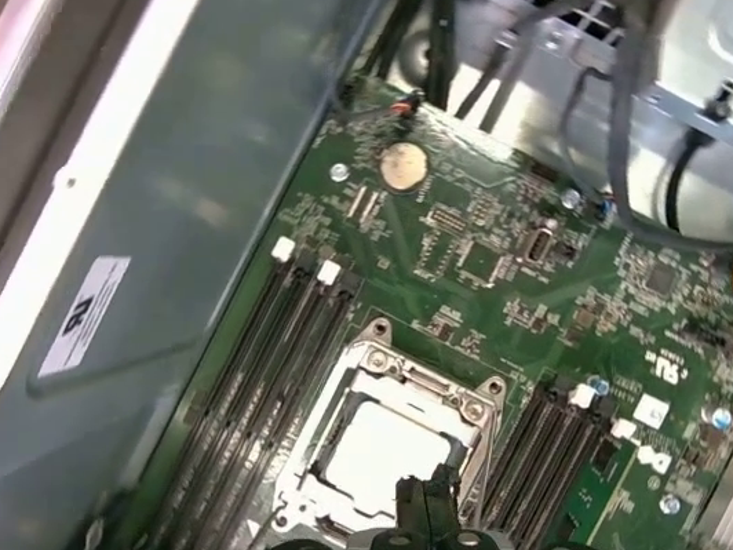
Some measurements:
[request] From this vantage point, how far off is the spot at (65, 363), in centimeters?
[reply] 13 centimeters
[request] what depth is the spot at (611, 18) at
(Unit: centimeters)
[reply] 23 centimeters
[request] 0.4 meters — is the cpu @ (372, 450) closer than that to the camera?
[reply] Yes
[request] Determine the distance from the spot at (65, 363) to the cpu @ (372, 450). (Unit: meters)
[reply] 0.13 meters
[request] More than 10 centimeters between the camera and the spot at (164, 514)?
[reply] Yes
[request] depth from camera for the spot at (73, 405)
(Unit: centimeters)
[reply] 15 centimeters
